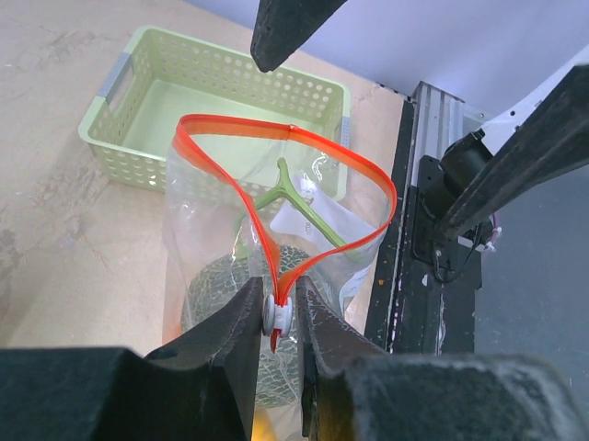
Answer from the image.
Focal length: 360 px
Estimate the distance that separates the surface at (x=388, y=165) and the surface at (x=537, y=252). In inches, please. 10.9 in.
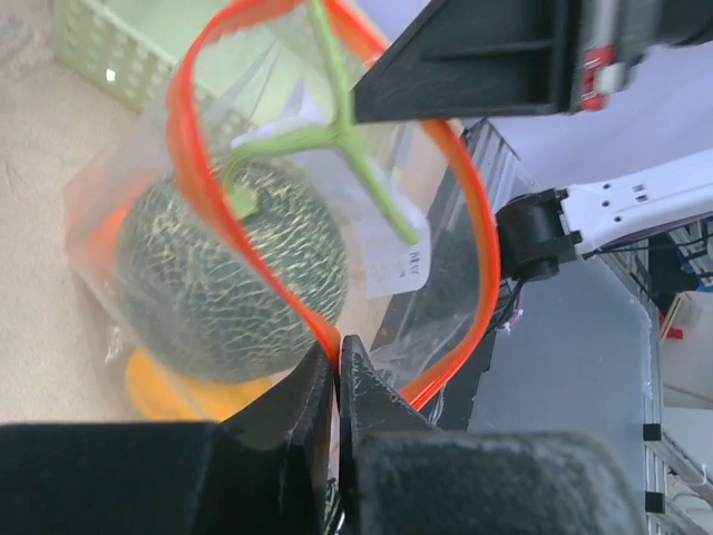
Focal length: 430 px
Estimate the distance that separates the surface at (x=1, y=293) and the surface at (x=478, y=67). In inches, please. 11.9 in.
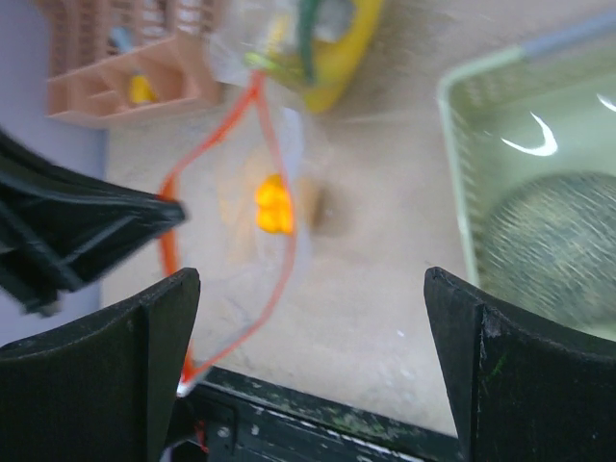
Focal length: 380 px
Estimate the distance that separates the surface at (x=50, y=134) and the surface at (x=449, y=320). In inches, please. 30.6 in.
